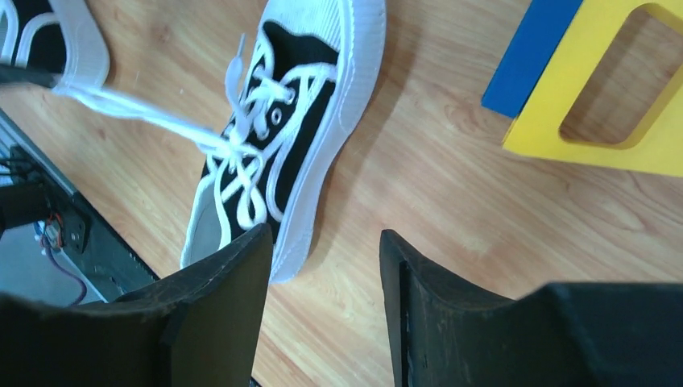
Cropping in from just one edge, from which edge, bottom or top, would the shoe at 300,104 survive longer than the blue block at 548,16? Top
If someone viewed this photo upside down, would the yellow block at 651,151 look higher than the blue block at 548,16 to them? Yes
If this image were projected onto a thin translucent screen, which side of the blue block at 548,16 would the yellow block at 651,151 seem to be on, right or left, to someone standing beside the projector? Right
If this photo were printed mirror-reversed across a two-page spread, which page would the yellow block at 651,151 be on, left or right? Left
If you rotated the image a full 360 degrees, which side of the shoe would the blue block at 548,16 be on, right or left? Right
